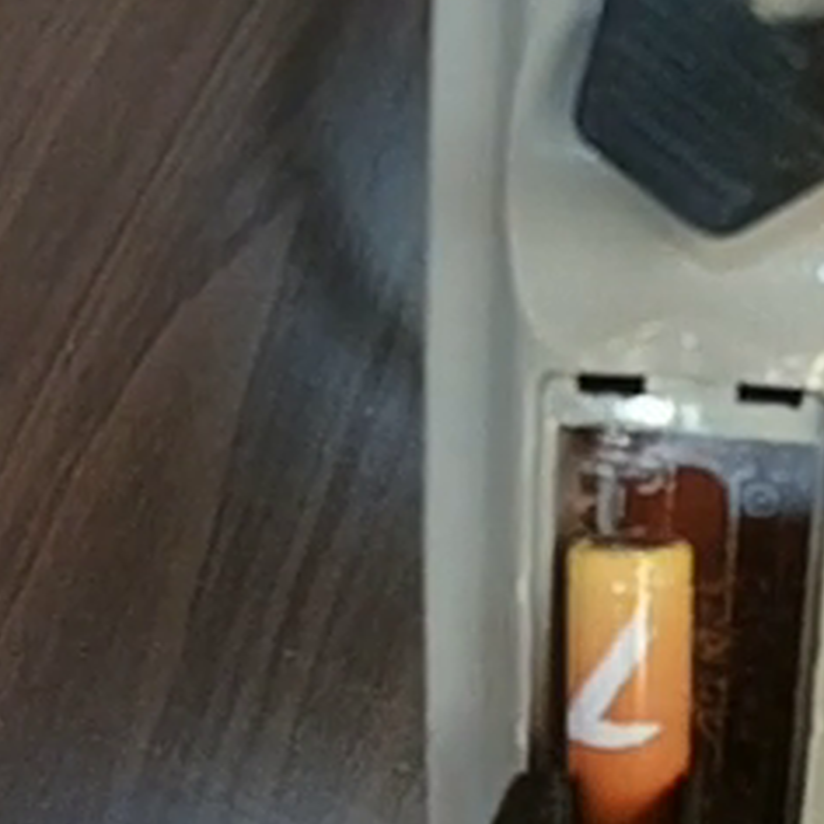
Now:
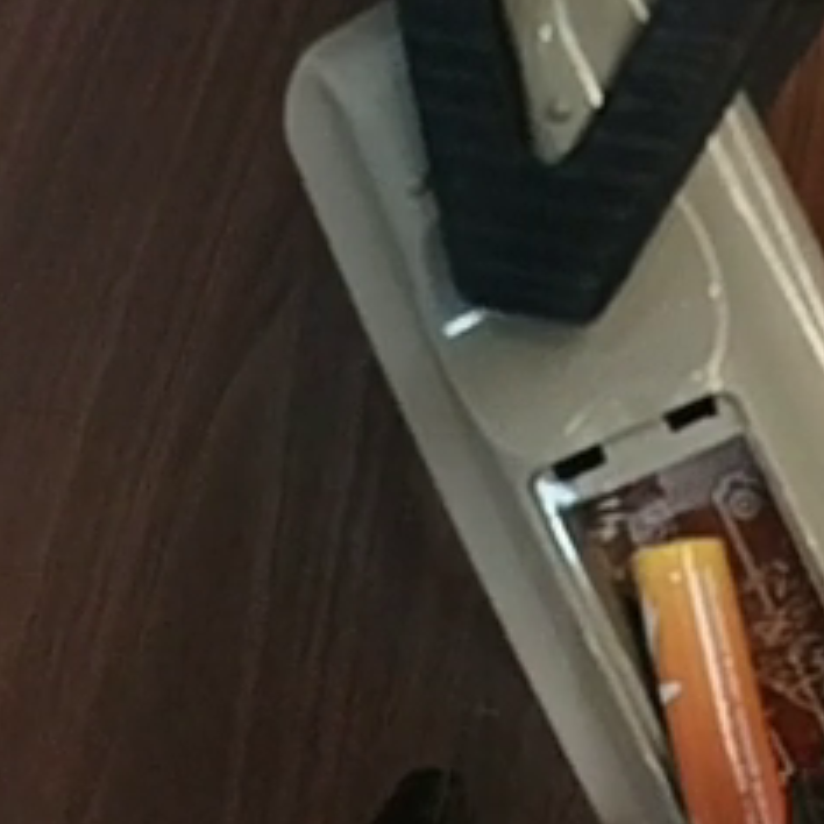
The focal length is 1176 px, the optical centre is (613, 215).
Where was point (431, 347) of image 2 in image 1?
moved
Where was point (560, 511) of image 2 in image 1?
moved
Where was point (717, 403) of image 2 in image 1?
moved
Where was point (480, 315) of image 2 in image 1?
moved
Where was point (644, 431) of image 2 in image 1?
moved
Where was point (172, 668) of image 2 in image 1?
[38, 692]
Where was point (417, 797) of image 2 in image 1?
on the gripper
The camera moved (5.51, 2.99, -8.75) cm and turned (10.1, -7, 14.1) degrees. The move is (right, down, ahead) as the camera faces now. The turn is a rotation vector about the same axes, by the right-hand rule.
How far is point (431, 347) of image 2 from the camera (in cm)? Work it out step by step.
Same point in image 1: it moved, so can't triangulate
Estimated depth ≈ 12.3 cm
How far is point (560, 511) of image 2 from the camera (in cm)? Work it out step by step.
Same point in image 1: it moved, so can't triangulate
Estimated depth ≈ 11.8 cm
